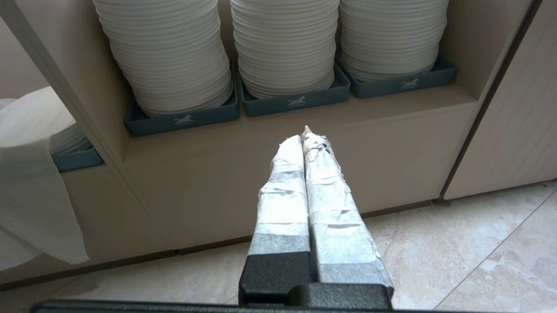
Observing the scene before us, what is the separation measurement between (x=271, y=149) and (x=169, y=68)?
273 mm

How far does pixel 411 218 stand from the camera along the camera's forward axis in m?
0.870

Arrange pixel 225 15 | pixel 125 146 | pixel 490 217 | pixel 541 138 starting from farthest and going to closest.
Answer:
pixel 490 217 → pixel 541 138 → pixel 225 15 → pixel 125 146

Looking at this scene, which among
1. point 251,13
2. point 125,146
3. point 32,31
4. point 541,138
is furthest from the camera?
point 541,138

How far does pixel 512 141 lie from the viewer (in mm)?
744

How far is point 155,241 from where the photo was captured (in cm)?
77.9

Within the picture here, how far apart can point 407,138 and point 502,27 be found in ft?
0.927

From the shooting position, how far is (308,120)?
0.633m

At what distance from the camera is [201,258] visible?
2.768ft

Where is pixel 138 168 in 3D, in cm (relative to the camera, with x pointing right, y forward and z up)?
(-30.7, 59.9, -2.1)

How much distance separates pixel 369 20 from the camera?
0.602 meters

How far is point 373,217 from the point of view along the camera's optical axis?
882mm

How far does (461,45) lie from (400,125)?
239 mm

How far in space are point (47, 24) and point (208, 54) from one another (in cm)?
27.0

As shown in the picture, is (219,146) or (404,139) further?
(404,139)

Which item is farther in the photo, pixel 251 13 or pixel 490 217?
pixel 490 217

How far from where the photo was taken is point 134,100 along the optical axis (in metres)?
0.677

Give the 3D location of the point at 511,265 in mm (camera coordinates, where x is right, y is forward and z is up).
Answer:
(654, 772, -303)

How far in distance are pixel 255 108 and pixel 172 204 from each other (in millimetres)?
319

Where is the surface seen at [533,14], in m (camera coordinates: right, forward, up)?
(0.471, 0.506, 0.267)

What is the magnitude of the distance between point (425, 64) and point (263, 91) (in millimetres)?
393

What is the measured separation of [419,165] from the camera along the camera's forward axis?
749 mm

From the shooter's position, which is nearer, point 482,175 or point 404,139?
point 404,139
